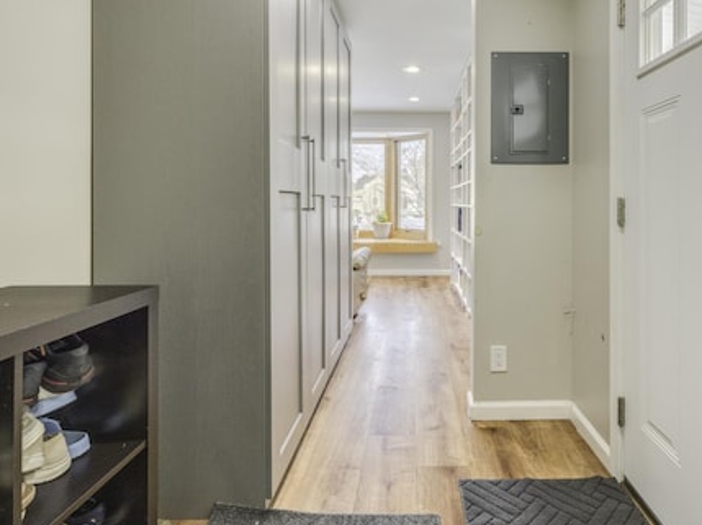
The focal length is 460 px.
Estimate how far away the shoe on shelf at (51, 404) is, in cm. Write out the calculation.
Endpoints: (31, 411), (76, 394)
Physical size ≈ 10.6 cm
Apparent size = √((76 - 31)² + (411 - 394)²) = 48 px
Depth = focal length × physical size / apparent size = 460 × 10.6 / 48 = 101.6 cm
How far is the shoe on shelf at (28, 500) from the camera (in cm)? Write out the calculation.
Endpoints: (24, 481), (24, 516)
Physical size ≈ 6.6 cm
Apparent size = 516 - 481 = 35 px
Depth = focal length × physical size / apparent size = 460 × 6.6 / 35 = 86.7 cm
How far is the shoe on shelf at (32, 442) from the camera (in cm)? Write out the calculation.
Endpoints: (28, 411), (28, 473)
Physical size ≈ 11.9 cm
Apparent size = 473 - 411 = 62 px
Depth = focal length × physical size / apparent size = 460 × 11.9 / 62 = 88.3 cm
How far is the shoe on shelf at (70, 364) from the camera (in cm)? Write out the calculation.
Endpoints: (68, 335), (68, 391)
Physical size ≈ 12.2 cm
Apparent size = 391 - 335 = 56 px
Depth = focal length × physical size / apparent size = 460 × 12.2 / 56 = 100.2 cm
